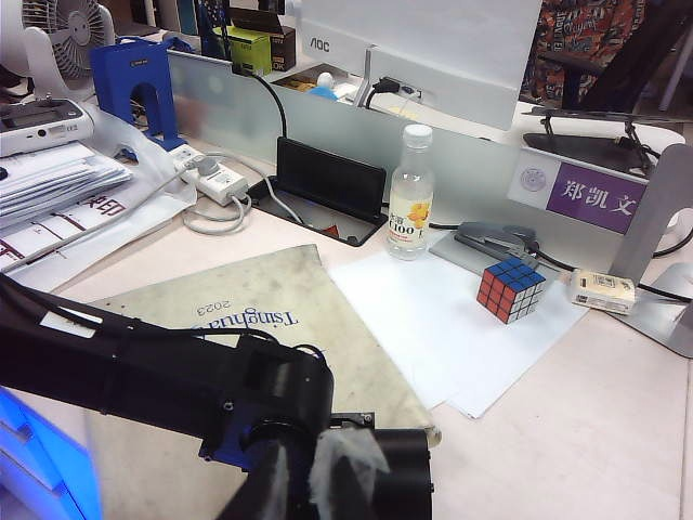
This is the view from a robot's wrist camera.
**What's the depth to the bag at <250, 314>? Reply in plain English.**
The camera is 635 mm from the bag at <250, 314>.

**What's the depth to point <13, 314>? Reply in plain English.**
The camera is 259 mm from point <13, 314>.

**What's the depth to the stapler at <493, 239>? Reply in plain English.**
The camera is 784 mm from the stapler at <493, 239>.

**What's the depth to the power strip at <219, 179>? Reply in plain English.**
The camera is 873 mm from the power strip at <219, 179>.

**What's the depth to point <614, 499>? Reply in plain English.**
The camera is 480 mm from point <614, 499>.

